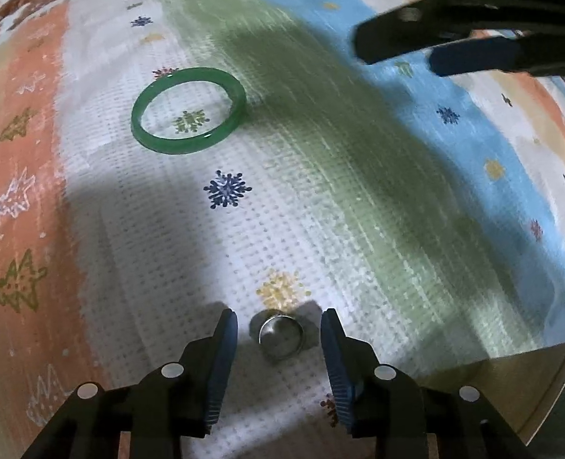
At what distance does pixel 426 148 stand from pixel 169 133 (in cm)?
16.8

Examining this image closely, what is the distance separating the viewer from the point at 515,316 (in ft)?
0.45

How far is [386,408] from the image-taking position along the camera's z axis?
0.06 meters

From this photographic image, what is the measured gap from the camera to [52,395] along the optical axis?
0.09 metres

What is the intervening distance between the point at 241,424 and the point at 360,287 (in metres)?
0.08

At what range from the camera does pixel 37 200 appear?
0.13 meters

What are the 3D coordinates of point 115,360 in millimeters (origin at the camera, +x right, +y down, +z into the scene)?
(-75, 57, 104)

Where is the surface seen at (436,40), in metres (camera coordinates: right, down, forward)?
(0.052, -0.066, 0.073)

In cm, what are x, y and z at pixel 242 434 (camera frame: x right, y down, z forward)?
(-1.7, 8.6, 9.9)

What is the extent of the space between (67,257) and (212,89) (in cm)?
13.7

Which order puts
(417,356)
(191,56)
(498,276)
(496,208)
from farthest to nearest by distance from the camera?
(191,56) → (496,208) → (498,276) → (417,356)

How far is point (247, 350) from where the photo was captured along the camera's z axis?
0.12 meters

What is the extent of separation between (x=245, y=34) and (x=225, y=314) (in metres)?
0.23

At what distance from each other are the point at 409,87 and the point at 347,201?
0.457 ft

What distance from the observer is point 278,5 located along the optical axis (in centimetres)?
24.1

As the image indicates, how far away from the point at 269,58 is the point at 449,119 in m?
0.15

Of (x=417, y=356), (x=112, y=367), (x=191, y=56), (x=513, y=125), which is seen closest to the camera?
(x=112, y=367)

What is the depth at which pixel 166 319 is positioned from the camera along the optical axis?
11.6 centimetres

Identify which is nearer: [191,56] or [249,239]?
[249,239]

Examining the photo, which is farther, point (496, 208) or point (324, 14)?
point (324, 14)

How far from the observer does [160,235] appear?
13.2 cm

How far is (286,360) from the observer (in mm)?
116
